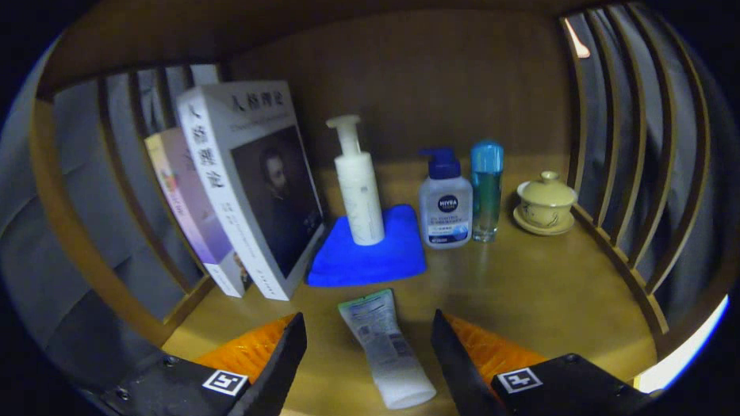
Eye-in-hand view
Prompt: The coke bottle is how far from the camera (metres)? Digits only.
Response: No coke bottle in this image.

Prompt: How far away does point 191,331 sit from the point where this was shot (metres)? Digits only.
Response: 0.227

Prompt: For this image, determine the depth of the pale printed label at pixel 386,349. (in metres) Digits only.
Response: 0.171

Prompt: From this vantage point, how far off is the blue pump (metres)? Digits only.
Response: 0.283

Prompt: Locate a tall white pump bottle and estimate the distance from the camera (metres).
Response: 357,185, 0.296 m

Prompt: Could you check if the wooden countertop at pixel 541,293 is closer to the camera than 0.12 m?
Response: No.

